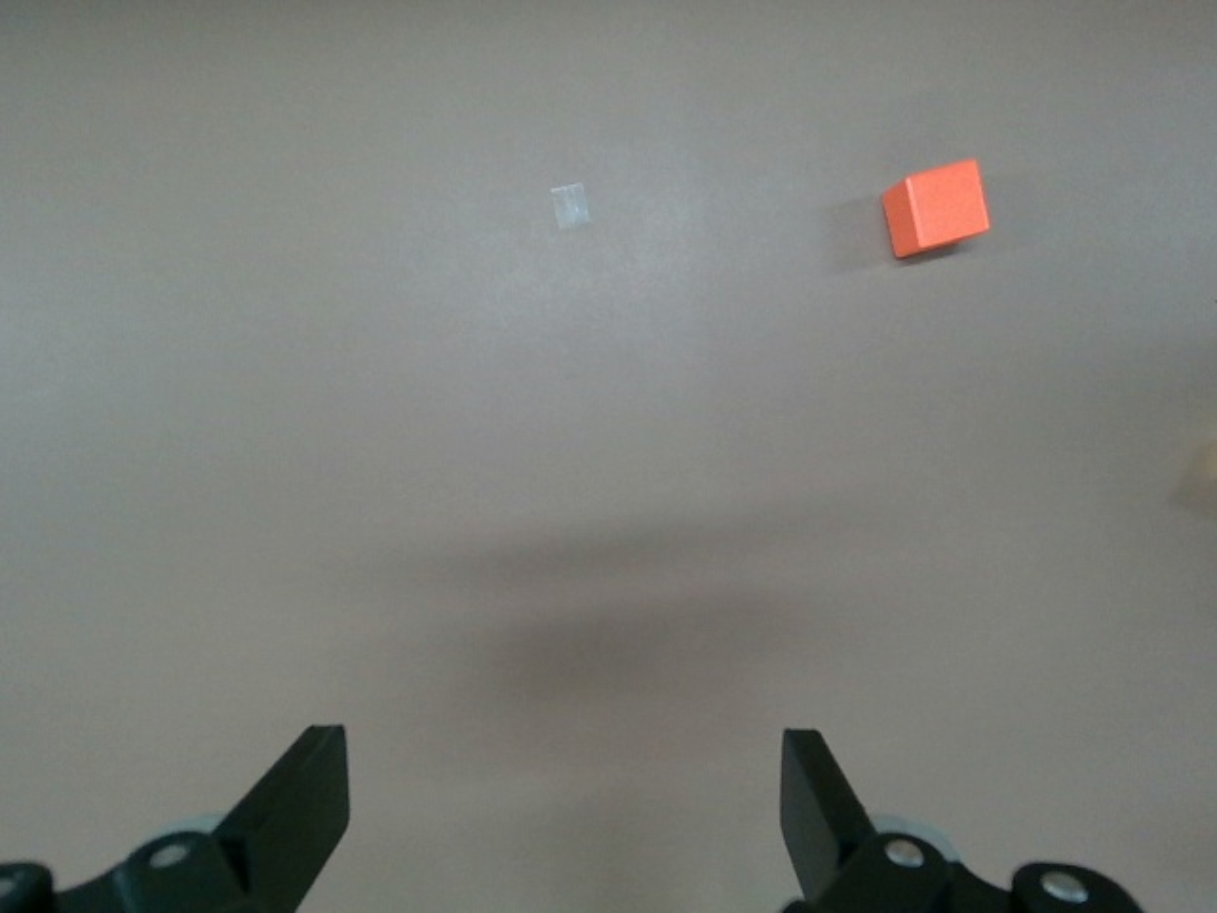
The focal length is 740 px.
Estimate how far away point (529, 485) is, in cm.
57.1
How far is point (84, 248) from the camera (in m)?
0.552
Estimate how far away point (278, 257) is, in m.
0.552
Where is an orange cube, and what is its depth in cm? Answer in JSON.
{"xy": [936, 208], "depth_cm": 50.2}
